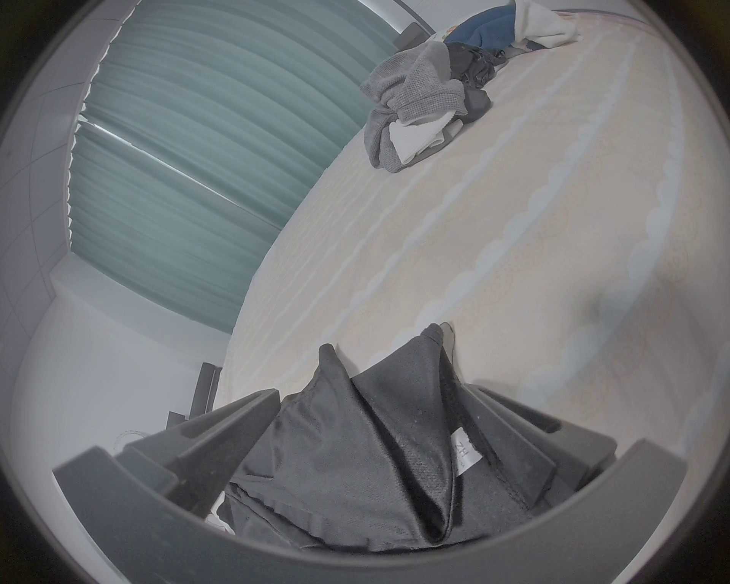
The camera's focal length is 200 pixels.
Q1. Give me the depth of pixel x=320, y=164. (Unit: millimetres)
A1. 1297

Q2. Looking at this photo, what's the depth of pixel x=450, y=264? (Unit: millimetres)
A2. 140

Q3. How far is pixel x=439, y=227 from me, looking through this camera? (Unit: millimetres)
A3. 164

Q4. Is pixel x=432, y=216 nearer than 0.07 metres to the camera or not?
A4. No.

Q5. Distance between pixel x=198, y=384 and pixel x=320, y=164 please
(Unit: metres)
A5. 2.421

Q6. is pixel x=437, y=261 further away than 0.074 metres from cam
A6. Yes.

